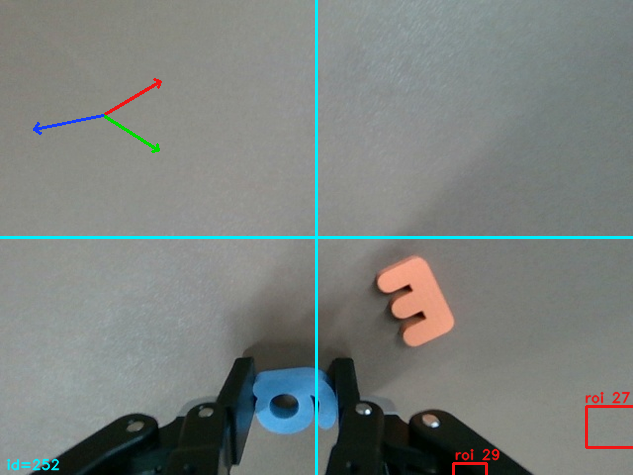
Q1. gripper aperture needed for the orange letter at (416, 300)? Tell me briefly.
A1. It's about 0.8 in across.

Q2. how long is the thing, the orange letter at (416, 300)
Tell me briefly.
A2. I'd say 1.3 in.

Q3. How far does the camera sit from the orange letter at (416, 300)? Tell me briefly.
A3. Roughly 5.8 in from the viewpoint.

